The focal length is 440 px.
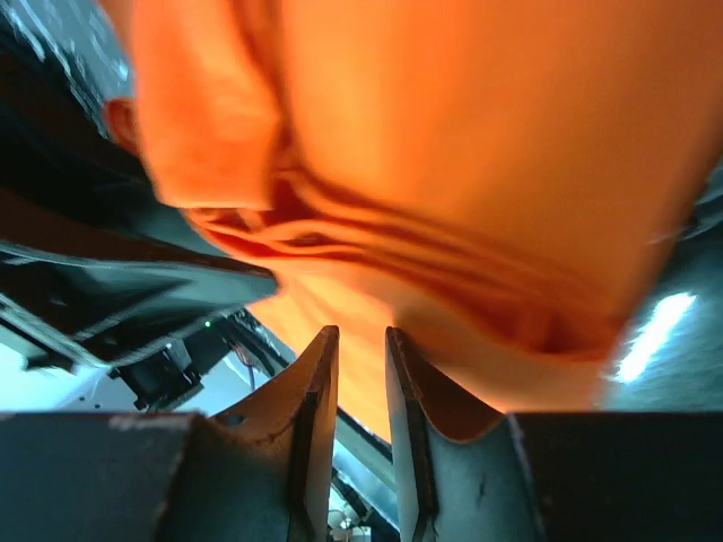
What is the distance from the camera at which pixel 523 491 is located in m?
0.04

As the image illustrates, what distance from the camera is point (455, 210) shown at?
10.0cm

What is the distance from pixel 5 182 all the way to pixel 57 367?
7.3 cm

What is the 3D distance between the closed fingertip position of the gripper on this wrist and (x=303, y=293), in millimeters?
48

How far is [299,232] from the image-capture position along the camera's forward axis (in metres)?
0.13

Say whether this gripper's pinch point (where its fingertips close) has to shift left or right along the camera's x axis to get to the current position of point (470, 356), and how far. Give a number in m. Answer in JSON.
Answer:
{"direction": "right", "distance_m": 0.030}

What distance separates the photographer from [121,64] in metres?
0.21

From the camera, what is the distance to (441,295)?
0.372 ft

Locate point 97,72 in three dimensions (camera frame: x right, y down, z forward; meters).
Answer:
(-0.153, -0.116, 0.250)

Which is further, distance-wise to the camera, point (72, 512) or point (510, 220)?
point (510, 220)

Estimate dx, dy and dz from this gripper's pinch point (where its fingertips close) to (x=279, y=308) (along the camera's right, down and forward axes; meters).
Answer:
(-0.046, -0.001, 0.094)

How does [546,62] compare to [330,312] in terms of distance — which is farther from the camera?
[330,312]

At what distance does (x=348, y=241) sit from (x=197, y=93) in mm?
58

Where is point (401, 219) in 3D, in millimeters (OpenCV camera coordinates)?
(9, -14, 112)

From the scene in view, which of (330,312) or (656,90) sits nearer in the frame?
(656,90)

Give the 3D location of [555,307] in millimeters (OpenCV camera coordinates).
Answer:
(42, 7, 98)

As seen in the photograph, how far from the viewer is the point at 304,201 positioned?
0.13 m

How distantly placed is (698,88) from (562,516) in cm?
6.1

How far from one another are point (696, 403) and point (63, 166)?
212 millimetres

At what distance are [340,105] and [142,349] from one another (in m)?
0.14

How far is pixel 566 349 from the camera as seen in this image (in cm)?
10.0

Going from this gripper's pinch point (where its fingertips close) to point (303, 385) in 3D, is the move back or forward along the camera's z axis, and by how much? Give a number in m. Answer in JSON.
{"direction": "back", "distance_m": 0.057}

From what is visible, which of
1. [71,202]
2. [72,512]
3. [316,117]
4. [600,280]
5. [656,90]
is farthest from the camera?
[71,202]

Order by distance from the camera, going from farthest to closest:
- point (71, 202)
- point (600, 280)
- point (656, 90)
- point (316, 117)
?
point (71, 202), point (316, 117), point (600, 280), point (656, 90)

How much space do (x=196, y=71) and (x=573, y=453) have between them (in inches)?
4.85

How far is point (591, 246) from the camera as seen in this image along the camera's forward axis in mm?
86

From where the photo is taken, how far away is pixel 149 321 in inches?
7.34
